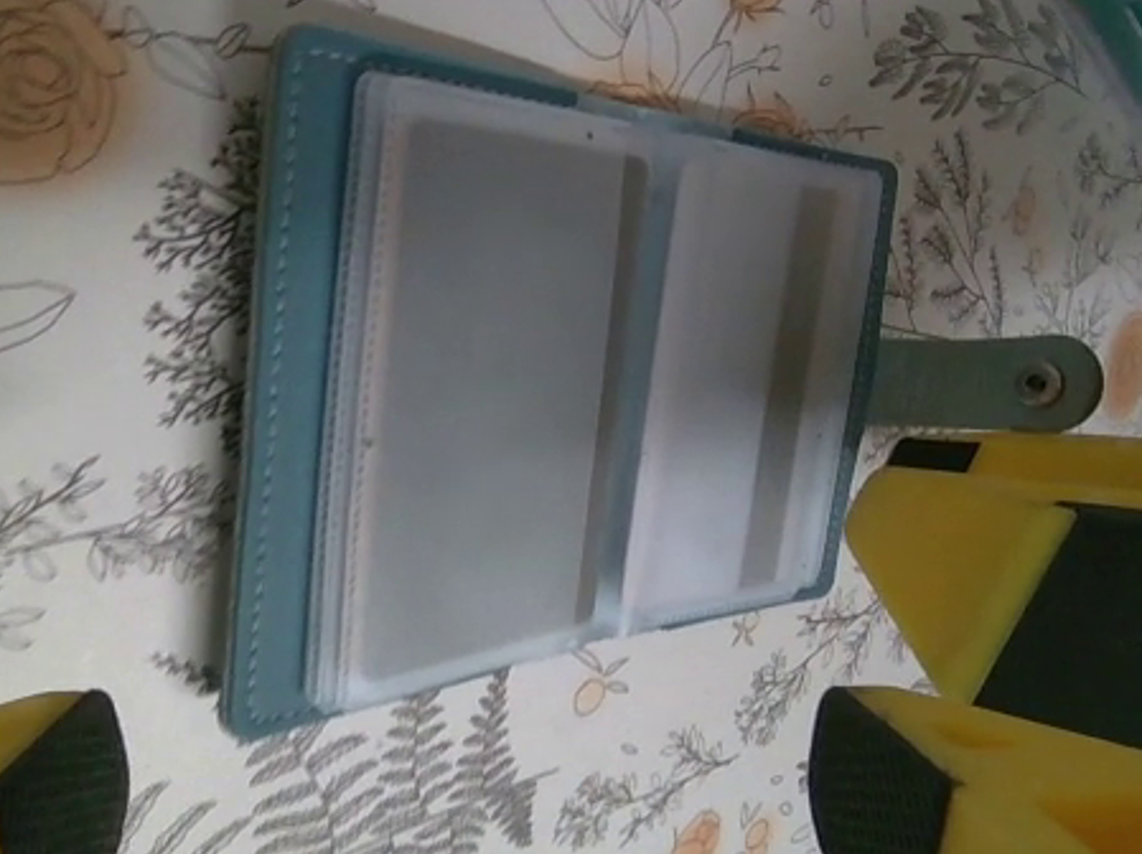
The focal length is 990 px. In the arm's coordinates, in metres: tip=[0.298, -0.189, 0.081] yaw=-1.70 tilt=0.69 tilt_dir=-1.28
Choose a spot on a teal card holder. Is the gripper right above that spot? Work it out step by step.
Teal card holder: pixel (560, 334)
Where the gripper would land: (192, 540)
Error right in the picture ≈ 0.060 m
Error up in the picture ≈ 0.026 m
Picture right, in the arm's axes = (cos(yaw), sin(yaw)) = (cos(-1.70), sin(-1.70)) = (-0.129, -0.992)
Picture up, in the arm's axes = (-sin(yaw), cos(yaw)) = (0.992, -0.129)
Move = error right × picture right + error up × picture up = 0.060 × (-0.129, -0.992) + 0.026 × (0.992, -0.129) = (0.018, -0.063) m
Goal = tip + move = (0.298, -0.189) + (0.018, -0.063) = (0.316, -0.252) m
Distance to move = √(0.018² + (-0.063)²) = 0.066 m
Lined up (within 0.02 m)? 0.066 ≥ 0.02, so no
